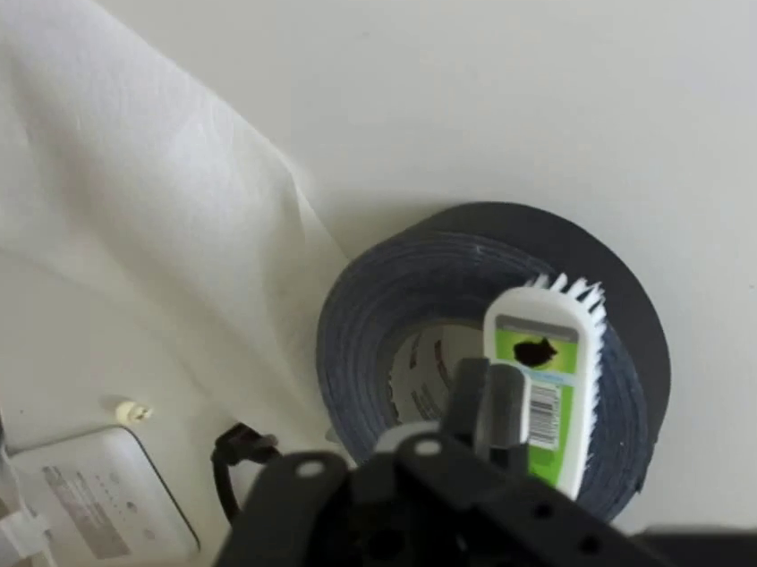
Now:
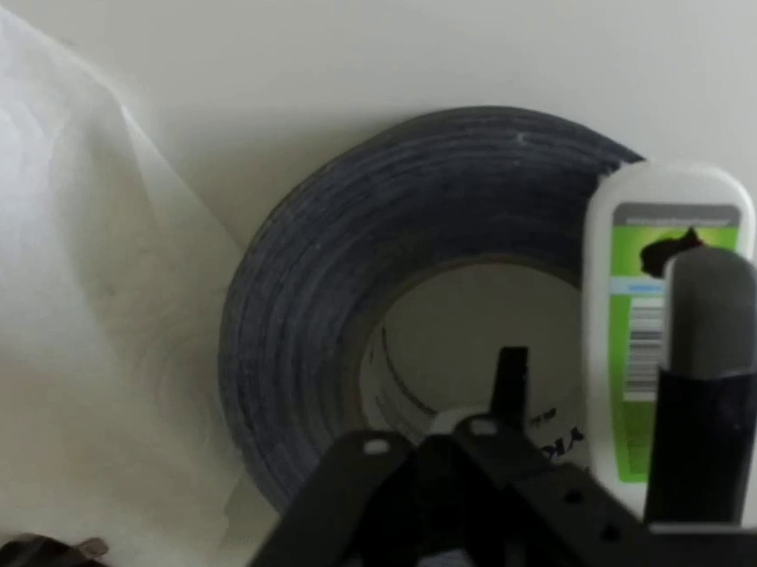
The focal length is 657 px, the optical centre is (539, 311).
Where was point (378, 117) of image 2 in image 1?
[437, 203]
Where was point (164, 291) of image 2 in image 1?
[310, 297]
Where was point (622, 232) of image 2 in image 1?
[501, 332]
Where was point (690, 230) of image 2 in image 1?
[544, 339]
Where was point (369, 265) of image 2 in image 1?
[393, 313]
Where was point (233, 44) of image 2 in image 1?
[356, 149]
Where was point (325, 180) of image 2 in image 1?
[368, 258]
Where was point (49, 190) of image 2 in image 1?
[256, 230]
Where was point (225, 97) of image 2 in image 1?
[351, 182]
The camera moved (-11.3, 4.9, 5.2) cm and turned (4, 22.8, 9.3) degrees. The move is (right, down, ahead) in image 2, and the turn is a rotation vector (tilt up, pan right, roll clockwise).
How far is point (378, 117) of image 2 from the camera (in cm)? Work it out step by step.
Match in image 1: (437, 203)
Lens distortion: small
Corrected for the turn = (437, 203) rotated by (-4, -22.8, -9.3) degrees = (122, 280)
Shift in x = 122 - 378 = -256 px
Pixels from centre = 122 - 539 = -417 px
Depth = (focal length × move right - pixels from centre × move ahead) / shift = (657 × (-11.3) - (-417) × 5.2) / (-256) = (-7424.1 - (-2168.4)) / (-256) = -5255.7 / (-256) = 20.5 cm
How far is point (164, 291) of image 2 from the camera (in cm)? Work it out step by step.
Match in image 1: (310, 297)
Lens distortion: small
Corrected for the turn = (310, 297) rotated by (-4, -22.8, -9.3) degrees = (-48, 419)
Shift in x = -48 - 164 = -212 px
Pixels from centre = -48 - 539 = -587 px
Depth = (focal length × move right - pixels from centre × move ahead) / shift = (657 × (-11.3) - (-587) × 5.2) / (-212) = (-7424.1 - (-3052.4)) / (-212) = -4371.7 / (-212) = 20.6 cm
